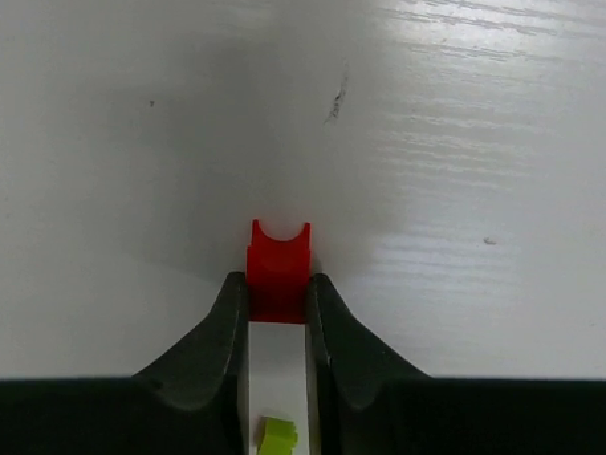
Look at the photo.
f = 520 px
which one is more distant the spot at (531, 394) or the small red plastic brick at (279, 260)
The small red plastic brick at (279, 260)
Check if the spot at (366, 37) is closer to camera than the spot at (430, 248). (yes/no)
Yes
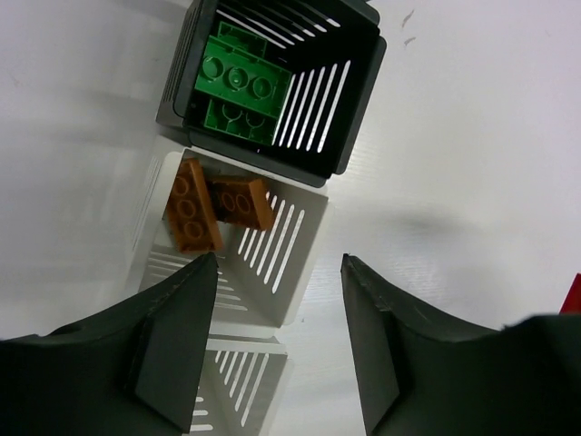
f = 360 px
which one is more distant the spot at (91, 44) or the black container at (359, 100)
The spot at (91, 44)
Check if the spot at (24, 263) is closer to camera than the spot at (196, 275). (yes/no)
No
